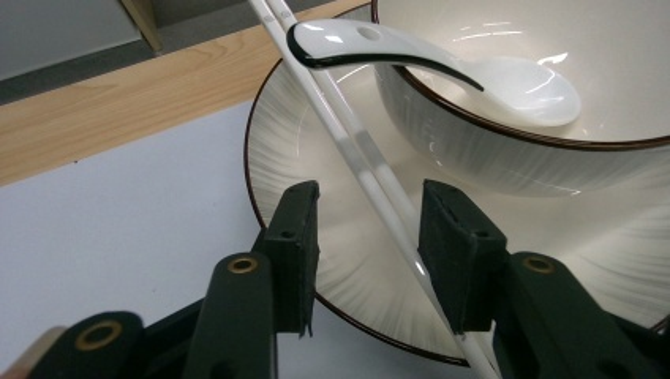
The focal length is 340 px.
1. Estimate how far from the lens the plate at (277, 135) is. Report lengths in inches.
6.1 inches.
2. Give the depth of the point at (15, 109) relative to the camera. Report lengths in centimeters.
23.8 centimeters.
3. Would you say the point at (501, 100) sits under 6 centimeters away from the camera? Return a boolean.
False
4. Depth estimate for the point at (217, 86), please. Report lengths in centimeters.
23.4 centimeters.
